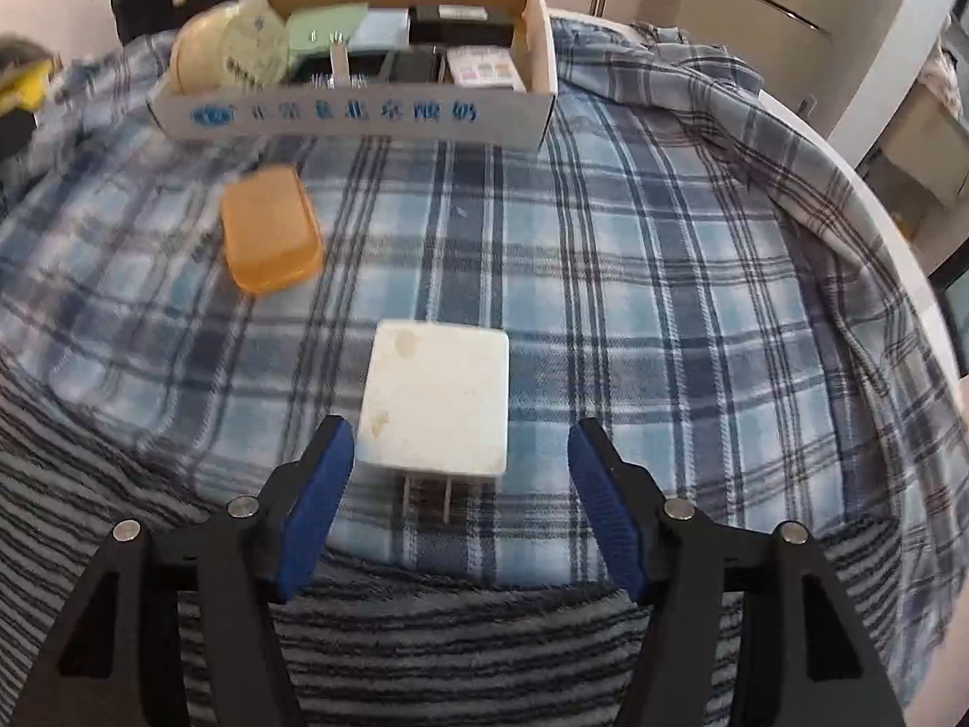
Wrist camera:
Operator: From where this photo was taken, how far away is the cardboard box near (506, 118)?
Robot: 20.0 centimetres
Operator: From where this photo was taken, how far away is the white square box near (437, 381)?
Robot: 13.0 centimetres
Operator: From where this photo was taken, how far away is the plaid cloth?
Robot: 18.2 centimetres
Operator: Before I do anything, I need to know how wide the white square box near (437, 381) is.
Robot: 4.4 centimetres
